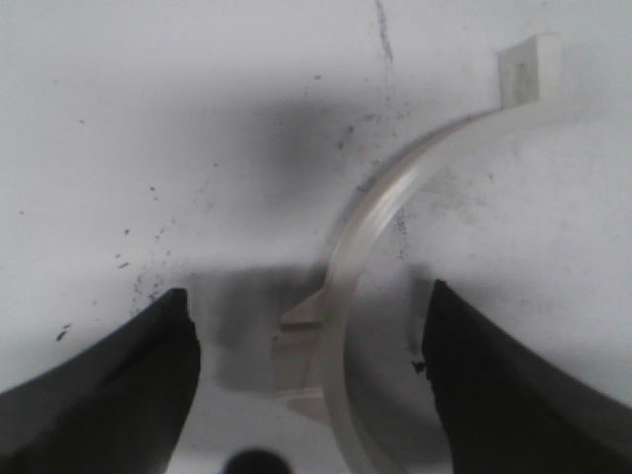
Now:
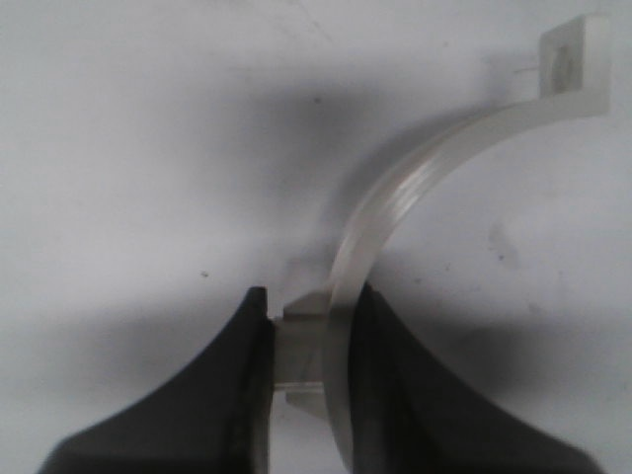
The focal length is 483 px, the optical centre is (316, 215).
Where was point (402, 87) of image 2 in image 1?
out of view
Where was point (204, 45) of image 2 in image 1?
out of view
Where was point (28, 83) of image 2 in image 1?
out of view
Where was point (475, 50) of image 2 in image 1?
out of view
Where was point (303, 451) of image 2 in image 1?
out of view
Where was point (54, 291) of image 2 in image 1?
out of view
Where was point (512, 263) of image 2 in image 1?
out of view
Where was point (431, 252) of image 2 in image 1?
out of view
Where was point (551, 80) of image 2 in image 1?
moved
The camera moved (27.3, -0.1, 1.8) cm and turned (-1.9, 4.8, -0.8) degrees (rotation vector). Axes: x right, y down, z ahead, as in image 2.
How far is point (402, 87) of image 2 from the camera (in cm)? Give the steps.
Match in image 1: out of view, so can't triangulate
Estimated depth ~ 14.8 cm
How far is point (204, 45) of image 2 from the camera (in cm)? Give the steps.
Match in image 1: out of view, so can't triangulate
Estimated depth ~ 14.1 cm
